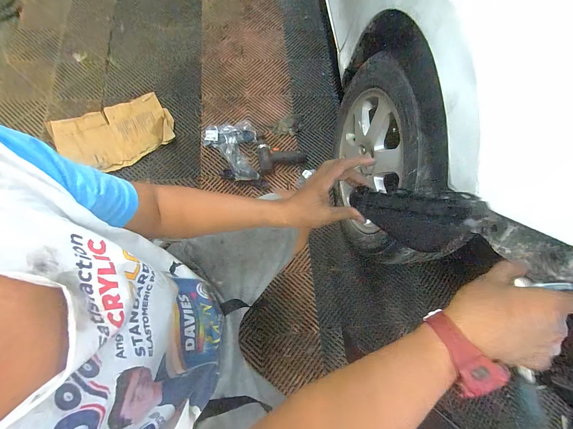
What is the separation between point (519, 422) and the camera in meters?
0.810

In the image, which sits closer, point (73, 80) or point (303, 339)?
point (303, 339)

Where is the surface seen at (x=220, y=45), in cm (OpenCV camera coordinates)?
(-31.7, -81.3, 117.2)

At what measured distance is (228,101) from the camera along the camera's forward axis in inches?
43.01

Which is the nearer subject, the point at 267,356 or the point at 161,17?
the point at 267,356

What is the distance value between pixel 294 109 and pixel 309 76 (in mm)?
213

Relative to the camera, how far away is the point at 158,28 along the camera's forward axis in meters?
1.213

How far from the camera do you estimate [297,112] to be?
1.105 metres

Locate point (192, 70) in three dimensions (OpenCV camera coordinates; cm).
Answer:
(-43.7, -67.3, 114.2)

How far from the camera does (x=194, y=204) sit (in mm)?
404

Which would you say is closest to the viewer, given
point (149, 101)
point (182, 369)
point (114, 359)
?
point (114, 359)

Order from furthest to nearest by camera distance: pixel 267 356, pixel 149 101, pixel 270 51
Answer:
pixel 270 51 → pixel 149 101 → pixel 267 356

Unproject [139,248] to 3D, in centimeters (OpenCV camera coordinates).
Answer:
(-21.7, 5.0, 36.0)

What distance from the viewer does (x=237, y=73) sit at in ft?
3.760

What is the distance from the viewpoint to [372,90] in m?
0.645

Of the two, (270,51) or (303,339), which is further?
(270,51)

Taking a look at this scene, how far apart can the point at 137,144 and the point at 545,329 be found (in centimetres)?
116.8

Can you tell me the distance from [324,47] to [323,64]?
0.306ft

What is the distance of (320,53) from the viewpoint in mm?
1209

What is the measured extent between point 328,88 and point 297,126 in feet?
0.852

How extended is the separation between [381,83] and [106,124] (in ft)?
3.319

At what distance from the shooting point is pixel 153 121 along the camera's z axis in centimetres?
96.9

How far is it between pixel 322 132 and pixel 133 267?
3.073ft
